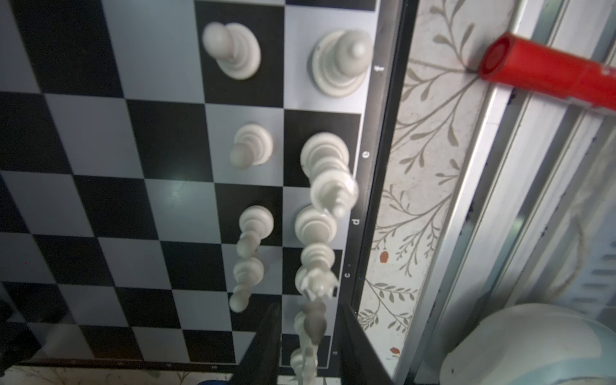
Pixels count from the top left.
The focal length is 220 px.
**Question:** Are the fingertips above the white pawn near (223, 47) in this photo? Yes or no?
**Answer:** No.

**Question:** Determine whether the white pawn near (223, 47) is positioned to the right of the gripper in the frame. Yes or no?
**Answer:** no

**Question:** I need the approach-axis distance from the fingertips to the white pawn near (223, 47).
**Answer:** Around 1.0 centimetres to go.

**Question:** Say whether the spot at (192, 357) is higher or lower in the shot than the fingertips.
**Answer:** In the shot, the spot at (192, 357) appears lower than the fingertips.

